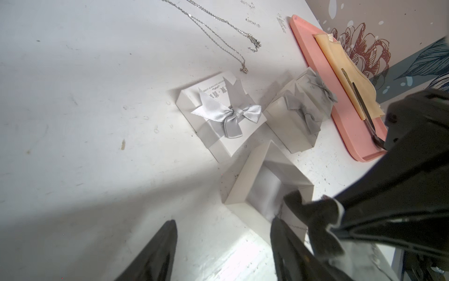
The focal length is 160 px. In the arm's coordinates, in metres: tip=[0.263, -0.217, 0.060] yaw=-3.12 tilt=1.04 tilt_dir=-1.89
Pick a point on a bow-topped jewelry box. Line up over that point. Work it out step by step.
Bow-topped jewelry box: pixel (220, 110)
Spot straight below the gripper: (195, 226)
Offset right in the image ~ 0.007 m
Offset up in the image ~ 0.093 m
Image right, in the arm's axes = (cos(yaw), sin(yaw)) = (cos(-3.12), sin(-3.12)) = (-1.000, -0.022)
Image up, in the arm's axes = (-sin(yaw), cos(yaw)) = (0.022, -1.000)
Move = offset right * image right + offset up * image up = 0.007 * (-1.000, -0.022) + 0.093 * (0.022, -1.000) = (-0.005, -0.093) m
New position = tip + move = (0.263, -0.217) + (-0.005, -0.093) = (0.258, -0.310) m
Length of the move = sqrt((-0.005)**2 + (-0.093)**2) = 0.093 m
Already lined up (within 0.02 m)? 0.093 >= 0.02, so no
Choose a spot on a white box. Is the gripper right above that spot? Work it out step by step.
White box: pixel (270, 177)
Spot straight below the gripper: (195, 226)
Offset right in the image ~ 0.093 m
Offset up in the image ~ 0.049 m
Image right, in the arm's axes = (cos(yaw), sin(yaw)) = (cos(-3.12), sin(-3.12)) = (-1.000, -0.022)
Image up, in the arm's axes = (-sin(yaw), cos(yaw)) = (0.022, -1.000)
Move = offset right * image right + offset up * image up = 0.093 * (-1.000, -0.022) + 0.049 * (0.022, -1.000) = (-0.092, -0.051) m
New position = tip + move = (0.263, -0.217) + (-0.092, -0.051) = (0.171, -0.268) m
Length of the move = sqrt((-0.092)**2 + (-0.051)**2) = 0.105 m
Lined up (within 0.02 m)? 0.105 >= 0.02, so no
